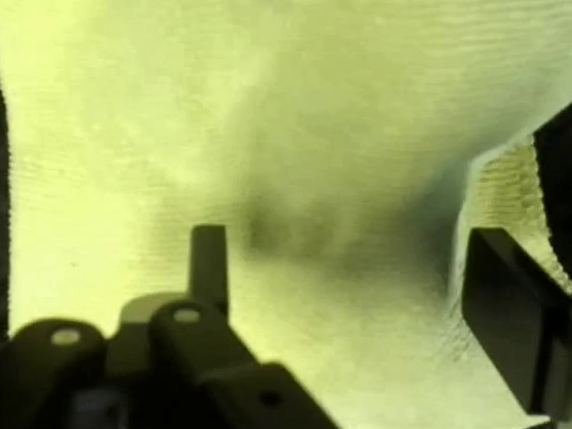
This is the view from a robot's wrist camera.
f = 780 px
**Question:** Point (x=225, y=31) and point (x=0, y=131): which of them is farther from the lens?
A: point (x=0, y=131)
B: point (x=225, y=31)
**Answer:** A

**Question:** Is point (x=333, y=133) farther from the camera than point (x=105, y=400)?
A: Yes
B: No
**Answer:** A

**Question:** Quick one: point (x=312, y=427) nearer the lens than the yellow ribbed cloth at (x=258, y=55)?
A: No
B: Yes
**Answer:** B

**Question:** how far away is point (x=336, y=262) from the camera in this shot
A: 36.0 cm
B: 8.1 cm
C: 17.0 cm
D: 3.8 cm
**Answer:** C

